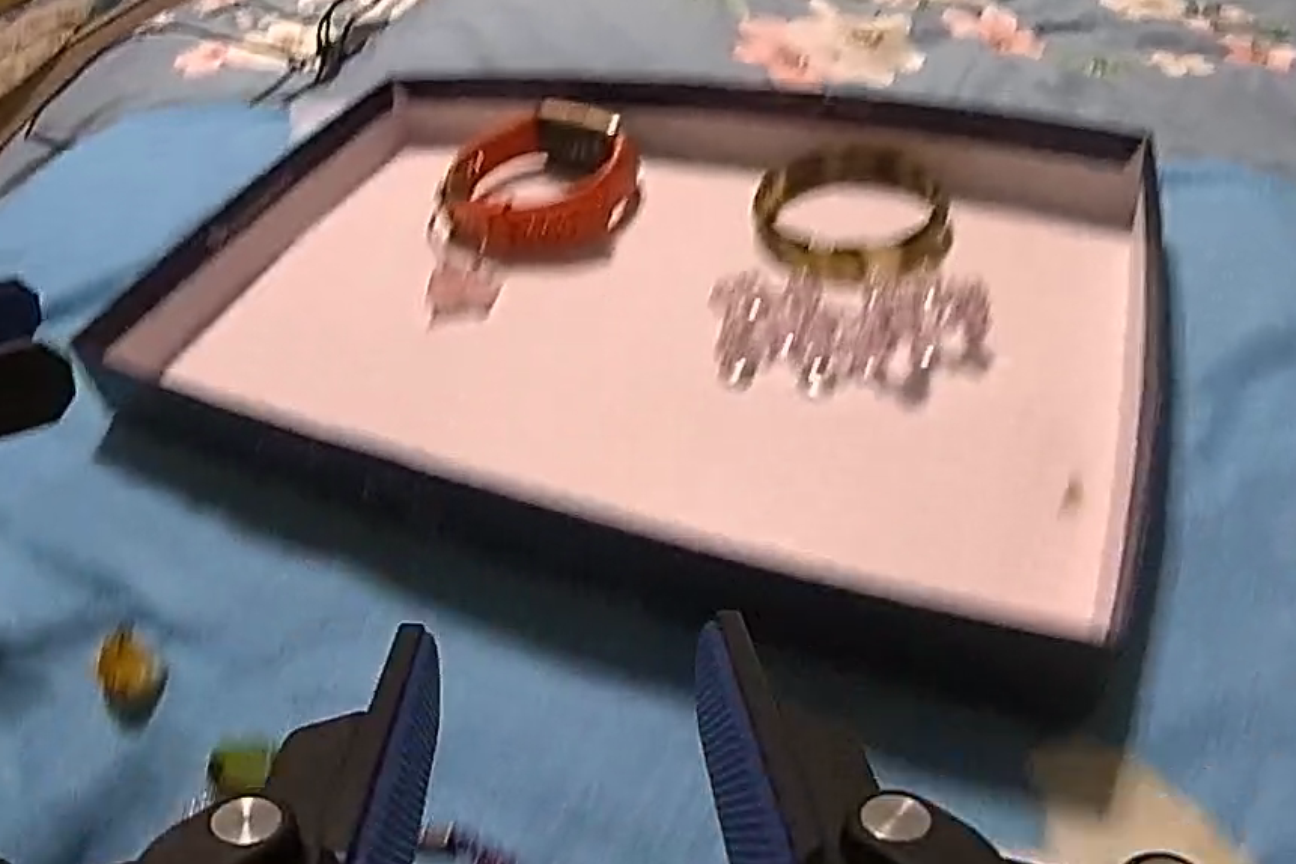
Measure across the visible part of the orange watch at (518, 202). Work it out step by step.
Real span ≈ 6.9 cm
Endpoints: (453, 240), (628, 139)
Span in pixels = √((628 - 453)² + (240 - 139)²) = 202 px
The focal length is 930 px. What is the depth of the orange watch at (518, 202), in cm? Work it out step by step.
Depth = focal length × real span / span in pixels = 930 × 6.9 / 202 = 31.8 cm
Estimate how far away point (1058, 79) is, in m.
0.500
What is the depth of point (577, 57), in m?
0.549
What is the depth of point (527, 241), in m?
0.293
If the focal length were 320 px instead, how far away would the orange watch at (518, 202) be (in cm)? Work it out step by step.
Depth = focal length × real span / span in pixels = 320 × 6.9 / 202 = 10.9 cm
